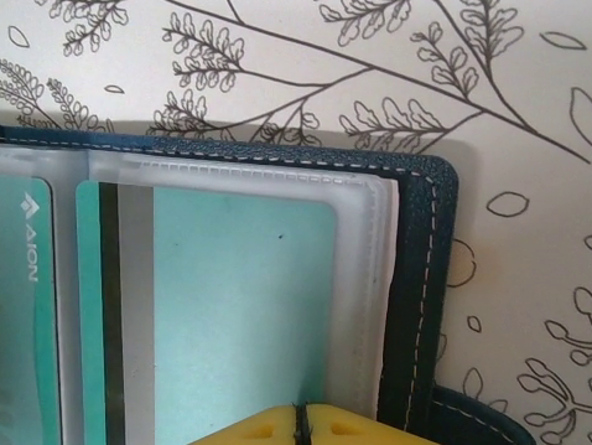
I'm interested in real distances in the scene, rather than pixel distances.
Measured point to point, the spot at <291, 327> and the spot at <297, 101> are four centimetres apart.
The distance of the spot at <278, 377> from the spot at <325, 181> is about four centimetres.
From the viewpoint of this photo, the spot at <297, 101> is nine centimetres away.
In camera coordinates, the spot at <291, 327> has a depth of nine centimetres.
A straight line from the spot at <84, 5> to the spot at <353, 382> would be ten centimetres long.
